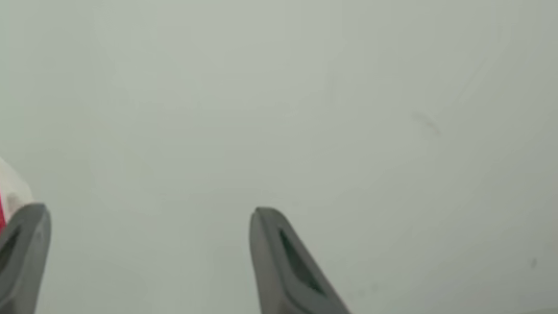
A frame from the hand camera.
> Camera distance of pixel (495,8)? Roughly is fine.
604 mm.
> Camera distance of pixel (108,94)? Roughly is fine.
642 mm.
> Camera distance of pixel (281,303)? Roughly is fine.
85 mm.
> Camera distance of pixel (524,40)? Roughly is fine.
613 mm.
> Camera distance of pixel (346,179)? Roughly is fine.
667 mm.
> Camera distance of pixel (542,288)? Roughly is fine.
702 mm.
